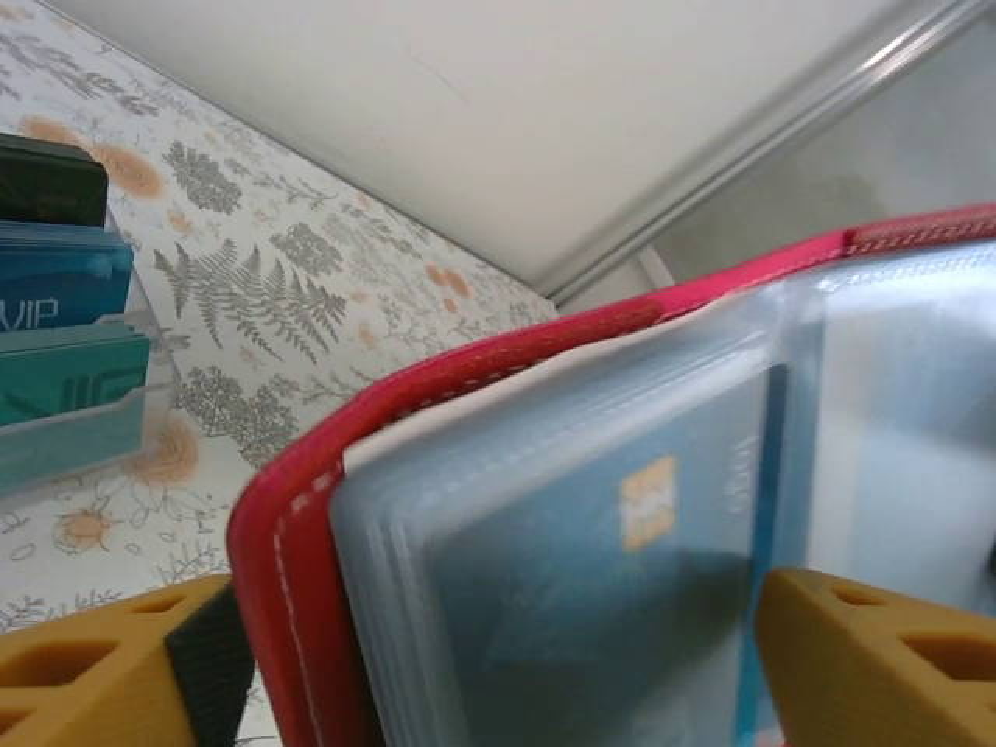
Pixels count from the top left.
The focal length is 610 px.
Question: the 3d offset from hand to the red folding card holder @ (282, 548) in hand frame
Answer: 2.4 centimeters to the left, then 2.7 centimeters up, then 1.9 centimeters back

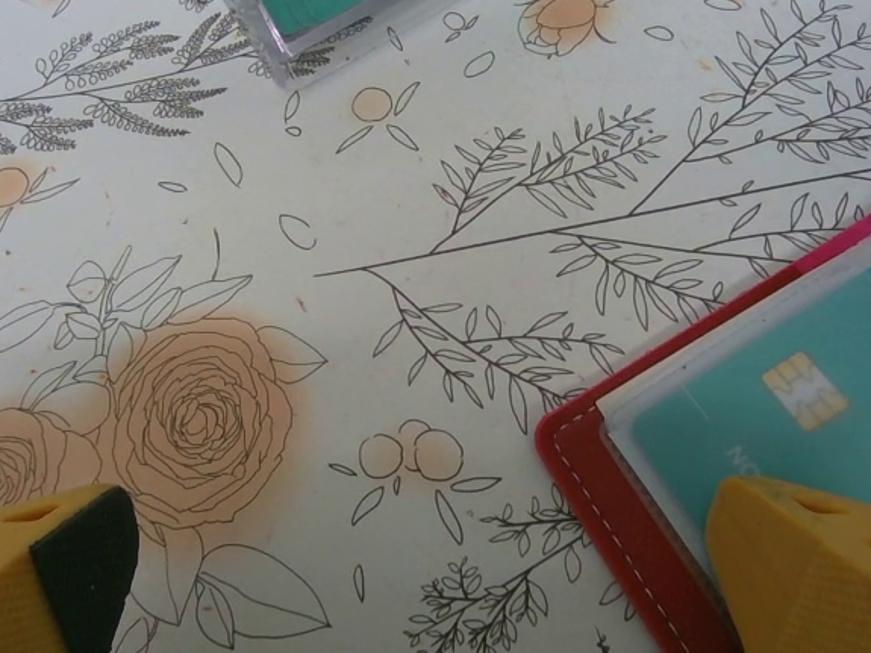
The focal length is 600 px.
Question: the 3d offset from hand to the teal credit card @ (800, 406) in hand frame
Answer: 6.2 centimeters to the right, then 1.3 centimeters up, then 1.1 centimeters forward

